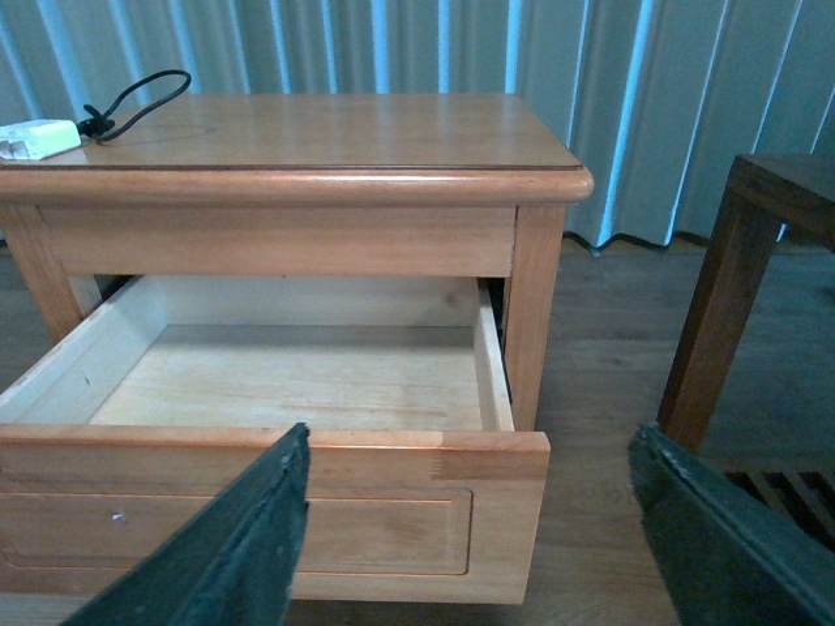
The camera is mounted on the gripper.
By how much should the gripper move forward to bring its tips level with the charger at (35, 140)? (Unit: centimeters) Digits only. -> 32.9
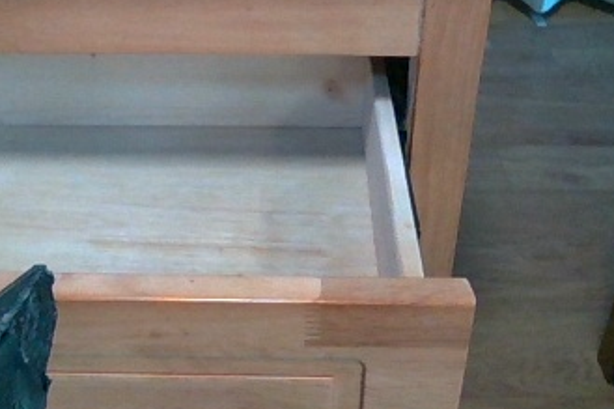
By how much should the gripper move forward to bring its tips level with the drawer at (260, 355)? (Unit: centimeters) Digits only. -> 12.2
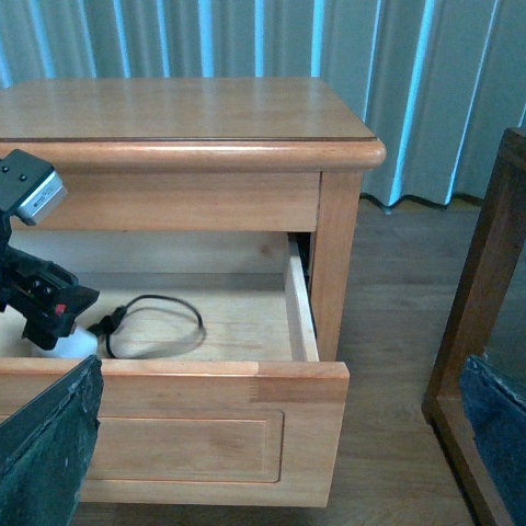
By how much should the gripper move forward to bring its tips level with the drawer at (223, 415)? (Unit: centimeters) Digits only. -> 12.2
